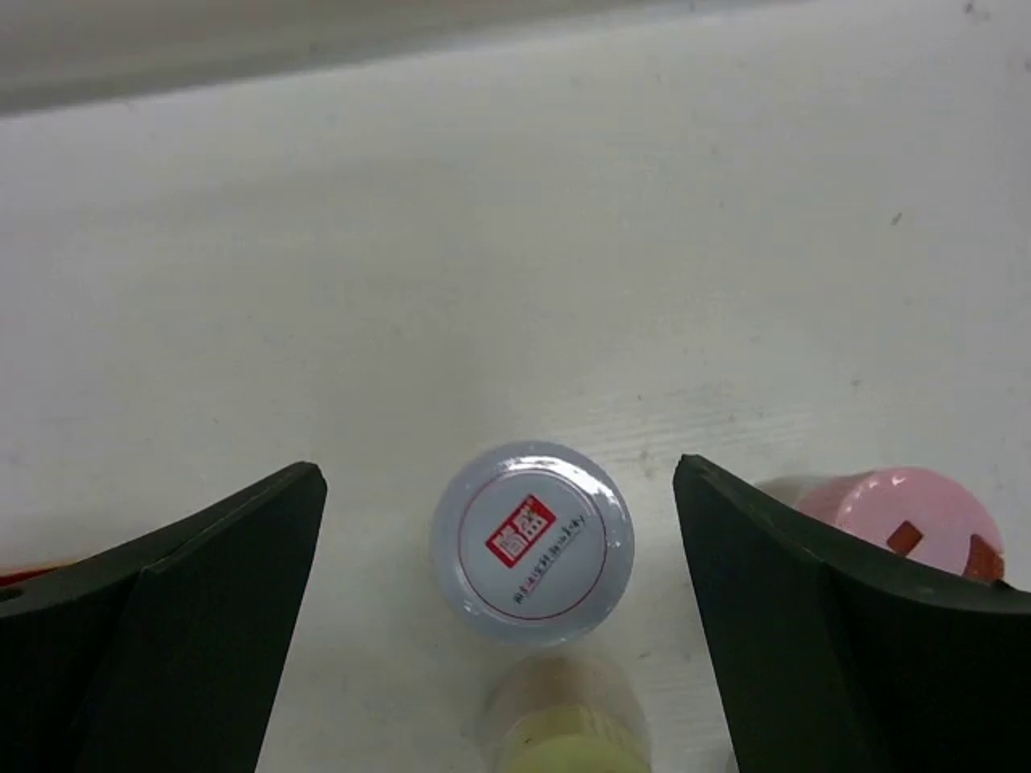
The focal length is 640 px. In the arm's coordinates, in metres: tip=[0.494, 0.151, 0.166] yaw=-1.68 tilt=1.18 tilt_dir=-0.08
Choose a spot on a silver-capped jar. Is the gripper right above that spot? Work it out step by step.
Silver-capped jar: pixel (532, 538)
Spot straight below the gripper: (511, 500)
Error right in the picture ≈ 0.006 m
Error up in the picture ≈ -0.011 m
Picture right, in the arm's axes = (cos(yaw), sin(yaw)) = (cos(-1.68), sin(-1.68)) = (-0.109, -0.994)
Picture up, in the arm's axes = (-sin(yaw), cos(yaw)) = (0.994, -0.109)
Move = error right × picture right + error up × picture up = 0.006 × (-0.109, -0.994) + (-0.011) × (0.994, -0.109) = (-0.012, -0.005) m
New position = tip + move = (0.494, 0.151) + (-0.012, -0.005) = (0.482, 0.146) m
Length of the move = √((-0.012)² + (-0.005)²) = 0.013 m
Lined up (within 0.02 m)? 0.013 < 0.02, so yes
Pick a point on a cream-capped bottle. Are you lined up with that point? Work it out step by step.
Cream-capped bottle: pixel (574, 739)
Spot straight below the gripper: (511, 500)
Error right in the picture ≈ 0.016 m
Error up in the picture ≈ -0.065 m
Picture right, in the arm's axes = (cos(yaw), sin(yaw)) = (cos(-1.68), sin(-1.68)) = (-0.109, -0.994)
Picture up, in the arm's axes = (-sin(yaw), cos(yaw)) = (0.994, -0.109)
Move = error right × picture right + error up × picture up = 0.016 × (-0.109, -0.994) + (-0.065) × (0.994, -0.109) = (-0.066, -0.009) m
New position = tip + move = (0.494, 0.151) + (-0.066, -0.009) = (0.428, 0.142) m
Length of the move = √((-0.066)² + (-0.009)²) = 0.067 m
Lined up (within 0.02 m)? 0.067 ≥ 0.02, so no
